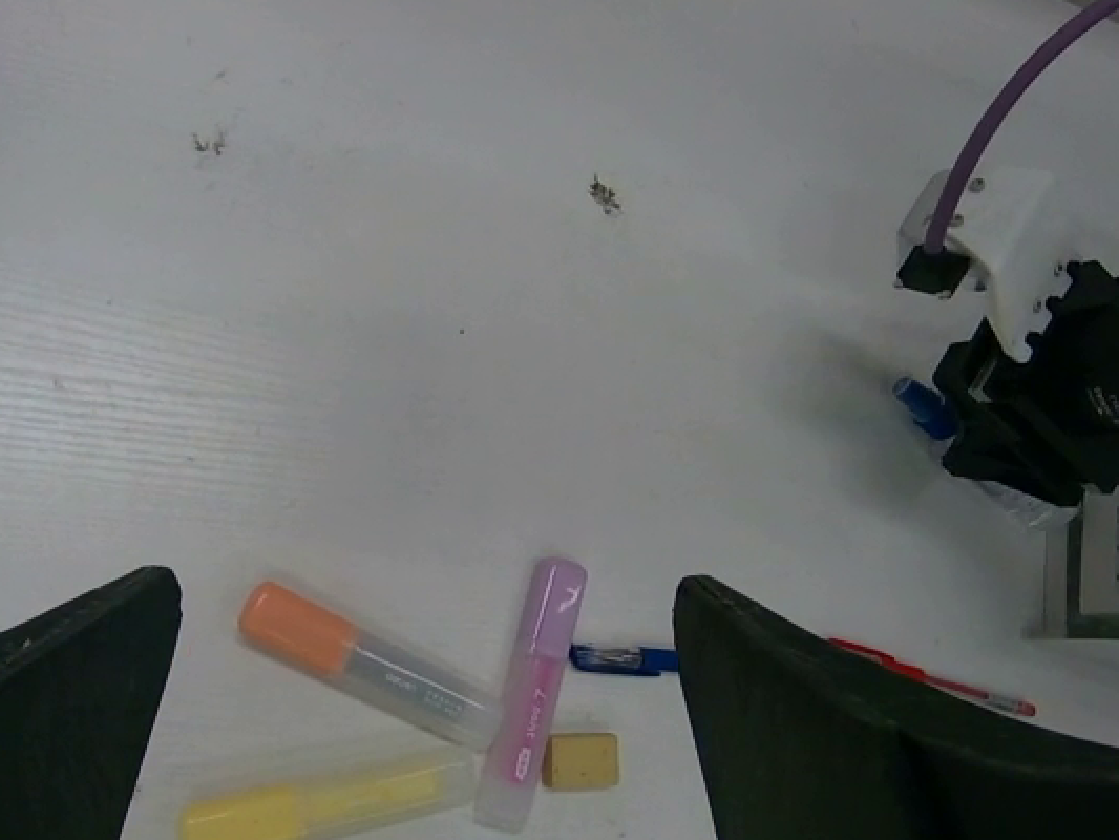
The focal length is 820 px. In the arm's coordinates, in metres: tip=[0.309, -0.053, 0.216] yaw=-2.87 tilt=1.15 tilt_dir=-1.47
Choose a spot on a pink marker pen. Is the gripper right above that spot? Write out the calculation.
Pink marker pen: pixel (509, 784)
Going straight down, the gripper lands at: (274, 640)
Offset right in the picture: about 0.102 m
Offset up in the picture: about -0.056 m
Picture right, in the arm's axes = (cos(yaw), sin(yaw)) = (cos(-2.87), sin(-2.87)) = (-0.963, -0.268)
Picture up, in the arm's axes = (-sin(yaw), cos(yaw)) = (0.268, -0.963)
Move = offset right * picture right + offset up * picture up = 0.102 * (-0.963, -0.268) + (-0.056) * (0.268, -0.963) = (-0.113, 0.027) m
Goal = tip + move = (0.309, -0.053) + (-0.113, 0.027) = (0.196, -0.026) m
Distance to move = sqrt((-0.113)^2 + 0.027^2) = 0.116 m
Lined up (within 0.02 m)? 0.116 >= 0.02, so no
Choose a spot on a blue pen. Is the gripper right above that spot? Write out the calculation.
Blue pen: pixel (639, 660)
Going straight down, the gripper lands at: (274, 640)
Offset right in the picture: about 0.167 m
Offset up in the picture: about -0.004 m
Picture right, in the arm's axes = (cos(yaw), sin(yaw)) = (cos(-2.87), sin(-2.87)) = (-0.963, -0.268)
Picture up, in the arm's axes = (-sin(yaw), cos(yaw)) = (0.268, -0.963)
Move = offset right * picture right + offset up * picture up = 0.167 * (-0.963, -0.268) + (-0.004) * (0.268, -0.963) = (-0.162, -0.041) m
Goal = tip + move = (0.309, -0.053) + (-0.162, -0.041) = (0.147, -0.094) m
Distance to move = sqrt((-0.162)^2 + (-0.041)^2) = 0.167 m
Lined up (within 0.02 m)? 0.167 >= 0.02, so no
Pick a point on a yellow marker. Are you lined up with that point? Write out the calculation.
Yellow marker: pixel (288, 815)
Going straight down, the gripper lands at: (274, 640)
Offset right in the picture: about 0.010 m
Offset up in the picture: about -0.065 m
Picture right, in the arm's axes = (cos(yaw), sin(yaw)) = (cos(-2.87), sin(-2.87)) = (-0.963, -0.268)
Picture up, in the arm's axes = (-sin(yaw), cos(yaw)) = (0.268, -0.963)
Move = offset right * picture right + offset up * picture up = 0.010 * (-0.963, -0.268) + (-0.065) * (0.268, -0.963) = (-0.027, 0.060) m
Goal = tip + move = (0.309, -0.053) + (-0.027, 0.060) = (0.282, 0.007) m
Distance to move = sqrt((-0.027)^2 + 0.060^2) = 0.066 m
Lined up (within 0.02 m)? 0.066 >= 0.02, so no
